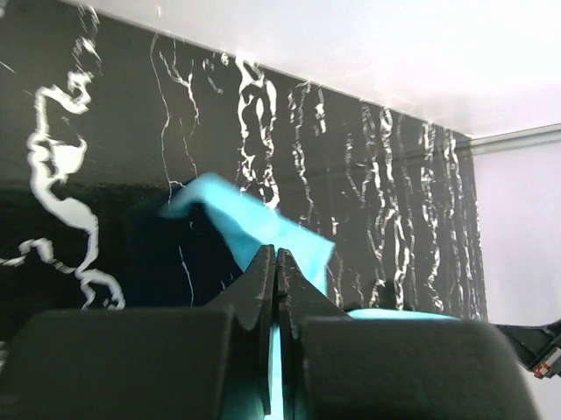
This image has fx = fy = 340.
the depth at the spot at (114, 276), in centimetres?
Approximately 17.5 cm.
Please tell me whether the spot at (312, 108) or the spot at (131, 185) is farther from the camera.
The spot at (312, 108).
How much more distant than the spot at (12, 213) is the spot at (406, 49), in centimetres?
Approximately 11.5 cm.
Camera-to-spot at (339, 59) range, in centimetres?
Approximately 27.0 cm.
